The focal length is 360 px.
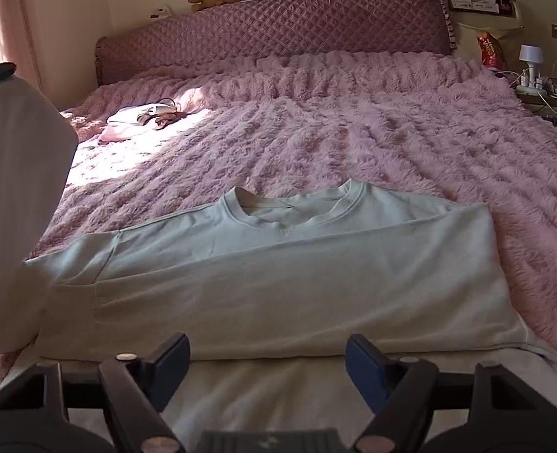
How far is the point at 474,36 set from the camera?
1.533m

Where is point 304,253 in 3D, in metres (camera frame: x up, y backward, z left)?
(-0.028, -0.386, -0.028)

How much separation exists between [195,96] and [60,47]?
0.951 m

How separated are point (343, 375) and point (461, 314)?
11.5 cm

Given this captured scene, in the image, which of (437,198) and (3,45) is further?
(3,45)

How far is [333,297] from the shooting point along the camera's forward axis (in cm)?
31.8

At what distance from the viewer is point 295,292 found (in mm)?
332

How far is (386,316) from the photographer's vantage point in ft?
0.942

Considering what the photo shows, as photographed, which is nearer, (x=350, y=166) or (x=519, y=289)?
(x=519, y=289)

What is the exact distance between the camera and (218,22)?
5.967ft

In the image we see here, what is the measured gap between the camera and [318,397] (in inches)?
8.90

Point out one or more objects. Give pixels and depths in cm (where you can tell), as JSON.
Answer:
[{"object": "pale grey long-sleeved sweatshirt", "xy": [274, 277], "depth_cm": 35.7}, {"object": "fluffy pink blanket", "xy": [372, 135]}]

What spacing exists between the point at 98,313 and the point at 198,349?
13.6 cm

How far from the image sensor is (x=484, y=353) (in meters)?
0.232

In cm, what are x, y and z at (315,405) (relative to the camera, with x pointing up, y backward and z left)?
(-11.6, -21.9, -2.5)

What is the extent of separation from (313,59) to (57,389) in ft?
5.969

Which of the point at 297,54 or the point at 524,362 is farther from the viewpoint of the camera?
the point at 297,54

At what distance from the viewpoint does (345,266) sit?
0.355 metres
